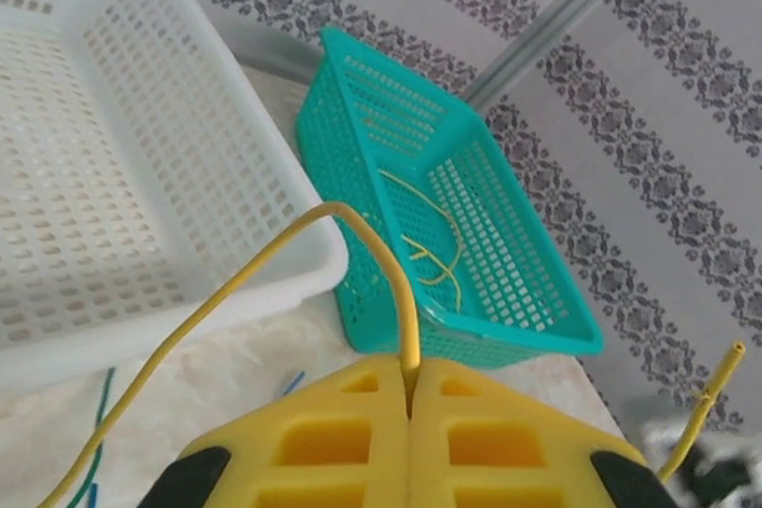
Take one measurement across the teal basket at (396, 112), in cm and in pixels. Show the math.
Real size ≈ 36.5 cm
Edge pixels: (326, 29), (520, 359)
Size in pixels = √((520 - 326)² + (359 - 29)²) = 383 px
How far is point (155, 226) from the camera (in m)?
0.400
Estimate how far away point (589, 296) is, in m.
0.802
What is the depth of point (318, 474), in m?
0.060
